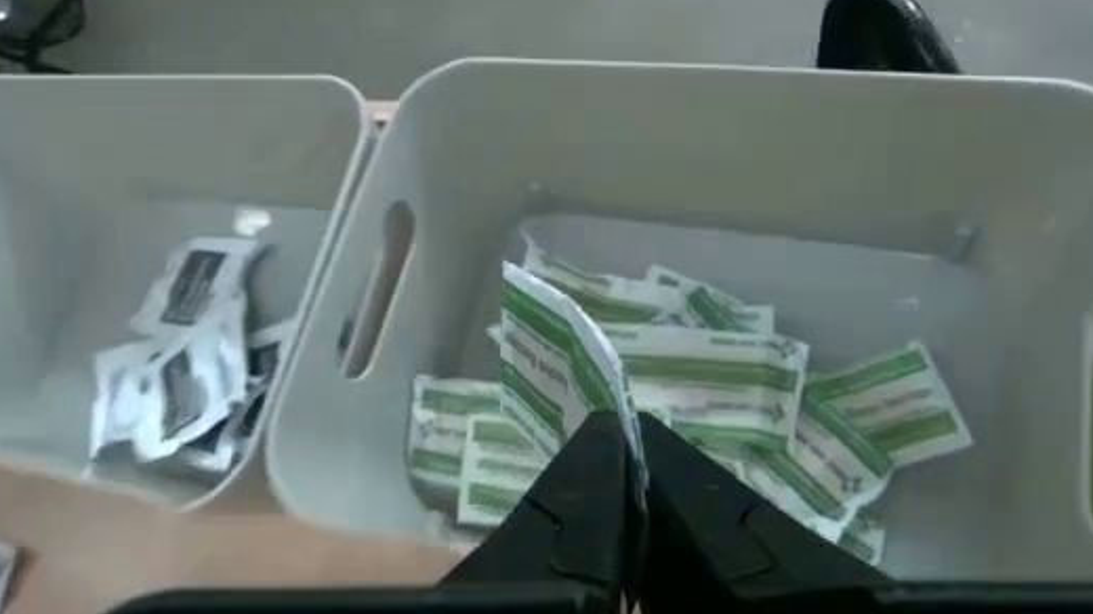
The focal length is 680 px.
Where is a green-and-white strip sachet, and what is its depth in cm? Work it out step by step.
Location: (890, 394)
Endpoints: (870, 361), (907, 464)
Size in the image = √((907 - 870)² + (464 - 361)²) = 109 px
Actual size ≈ 3.2 cm
Distance = focal length · actual size / size in the image = 680 · 3.2 / 109 = 20.0 cm
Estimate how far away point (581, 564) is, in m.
0.06
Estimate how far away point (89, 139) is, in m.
0.28
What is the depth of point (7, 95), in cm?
26.3
